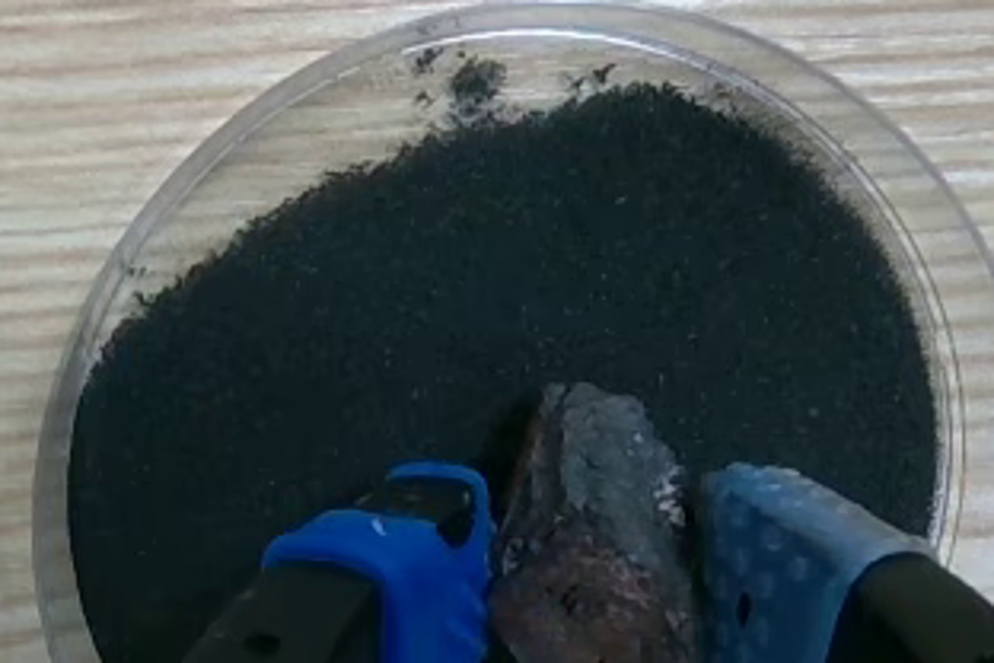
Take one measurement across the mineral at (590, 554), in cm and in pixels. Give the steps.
Actual size ≈ 2.1 cm
Endpoints: (498, 554), (683, 554)
Size in pixels = 683 - 498 = 185 px
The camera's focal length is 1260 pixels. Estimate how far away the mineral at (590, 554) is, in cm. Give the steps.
Distance = focal length × actual size / size in pixels = 1260 × 2.1 / 185 = 14.3 cm
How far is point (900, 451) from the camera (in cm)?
13.2
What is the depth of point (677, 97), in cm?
11.9
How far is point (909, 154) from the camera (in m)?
0.125
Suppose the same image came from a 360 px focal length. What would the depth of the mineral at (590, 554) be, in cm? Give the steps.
Distance = focal length × actual size / size in pixels = 360 × 2.1 / 185 = 4.1 cm
